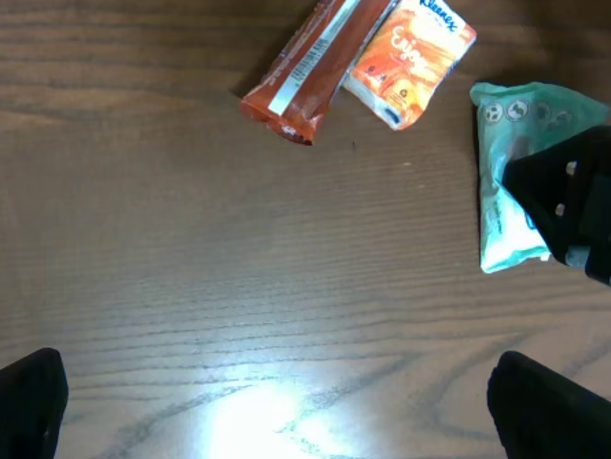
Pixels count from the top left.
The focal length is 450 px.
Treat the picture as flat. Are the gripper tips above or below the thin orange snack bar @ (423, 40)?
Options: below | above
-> below
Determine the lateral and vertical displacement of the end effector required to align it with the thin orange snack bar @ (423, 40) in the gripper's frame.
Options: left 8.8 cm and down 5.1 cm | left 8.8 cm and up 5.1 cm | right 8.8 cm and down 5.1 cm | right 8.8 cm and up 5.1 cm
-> right 8.8 cm and up 5.1 cm
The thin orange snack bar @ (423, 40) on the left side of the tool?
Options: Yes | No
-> No
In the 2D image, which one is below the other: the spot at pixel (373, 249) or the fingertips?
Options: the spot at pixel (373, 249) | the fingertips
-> the fingertips
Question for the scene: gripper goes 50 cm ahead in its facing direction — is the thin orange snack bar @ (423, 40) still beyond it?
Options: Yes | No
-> No
